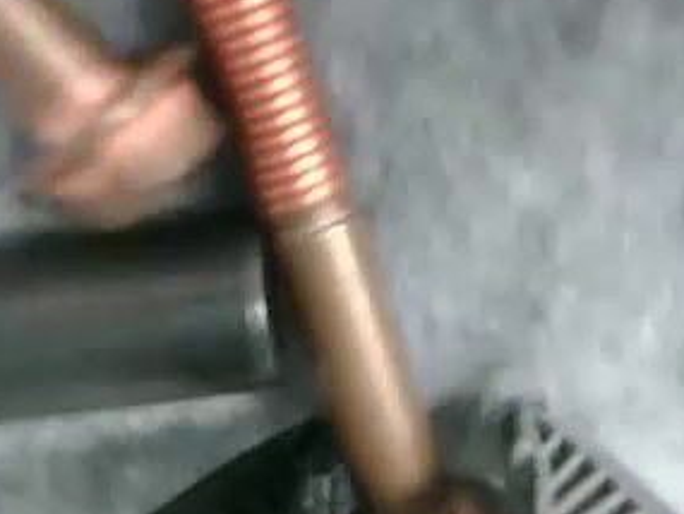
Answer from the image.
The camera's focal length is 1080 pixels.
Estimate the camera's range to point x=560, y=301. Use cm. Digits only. 11.6
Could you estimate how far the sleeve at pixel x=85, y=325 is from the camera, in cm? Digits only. 10.3
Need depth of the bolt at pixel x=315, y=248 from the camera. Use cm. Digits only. 9.8
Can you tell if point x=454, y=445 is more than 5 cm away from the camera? Yes
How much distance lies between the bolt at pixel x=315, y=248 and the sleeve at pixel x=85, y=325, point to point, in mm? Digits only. 23
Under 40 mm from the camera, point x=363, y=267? No
